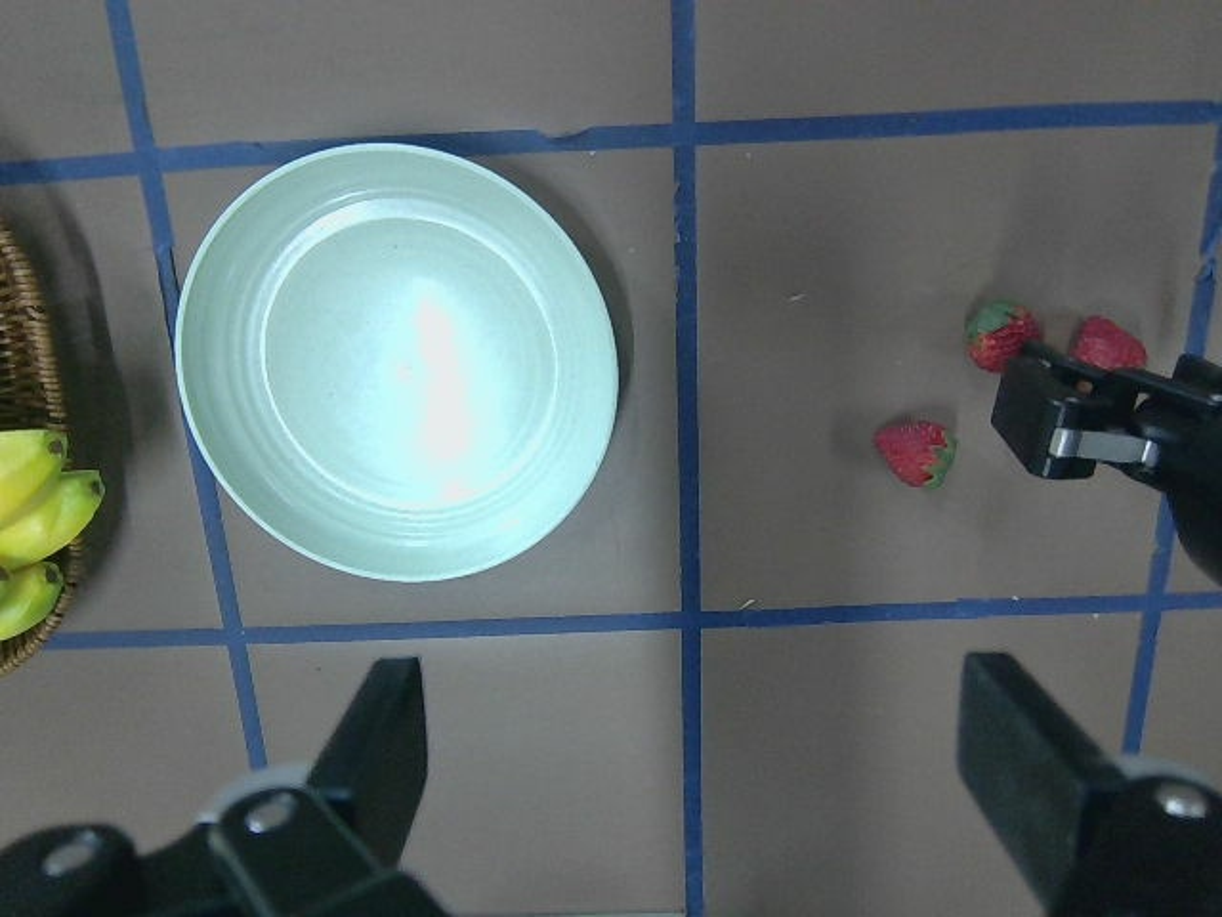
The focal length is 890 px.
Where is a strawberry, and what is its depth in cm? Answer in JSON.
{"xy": [919, 447], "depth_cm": 40.9}
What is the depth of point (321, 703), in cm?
48.0
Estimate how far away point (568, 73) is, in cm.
38.5
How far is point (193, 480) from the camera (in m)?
0.441
